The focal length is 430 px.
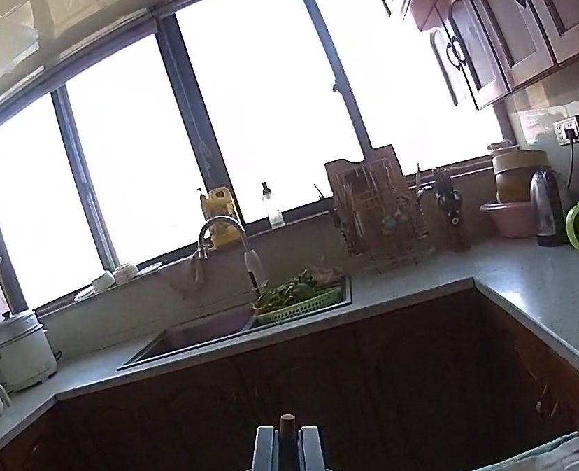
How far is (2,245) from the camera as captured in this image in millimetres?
2059

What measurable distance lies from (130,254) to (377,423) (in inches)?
56.46

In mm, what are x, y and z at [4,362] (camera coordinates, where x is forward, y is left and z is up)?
(1478, 1212, -476)

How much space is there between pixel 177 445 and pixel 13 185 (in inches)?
68.48

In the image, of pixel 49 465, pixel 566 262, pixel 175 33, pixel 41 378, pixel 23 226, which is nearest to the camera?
pixel 566 262

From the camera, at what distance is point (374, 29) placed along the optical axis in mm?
1783

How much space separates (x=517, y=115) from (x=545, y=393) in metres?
1.36

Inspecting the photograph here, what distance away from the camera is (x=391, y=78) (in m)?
1.79

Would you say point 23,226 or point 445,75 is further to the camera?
point 23,226

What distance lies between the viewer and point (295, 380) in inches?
46.32

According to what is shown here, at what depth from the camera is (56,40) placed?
1771 millimetres

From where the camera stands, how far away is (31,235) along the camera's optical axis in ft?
6.79

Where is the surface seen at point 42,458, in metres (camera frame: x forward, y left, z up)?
(1.099, 0.820, -0.687)

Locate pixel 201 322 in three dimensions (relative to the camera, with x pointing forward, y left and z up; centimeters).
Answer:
(166.5, 34.9, -34.2)

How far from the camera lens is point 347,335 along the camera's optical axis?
45.13 inches

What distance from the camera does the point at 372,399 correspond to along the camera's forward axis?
3.794 ft

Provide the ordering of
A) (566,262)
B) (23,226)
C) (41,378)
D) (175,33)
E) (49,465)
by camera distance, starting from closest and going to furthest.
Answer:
1. (566,262)
2. (49,465)
3. (41,378)
4. (175,33)
5. (23,226)

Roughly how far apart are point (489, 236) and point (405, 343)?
633 millimetres

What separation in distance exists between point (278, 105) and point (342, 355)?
117.8 cm

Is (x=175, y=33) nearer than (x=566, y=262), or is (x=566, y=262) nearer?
(x=566, y=262)

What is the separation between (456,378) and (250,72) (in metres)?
1.52

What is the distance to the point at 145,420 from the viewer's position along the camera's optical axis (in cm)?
124.7

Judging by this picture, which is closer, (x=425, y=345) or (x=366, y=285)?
(x=425, y=345)
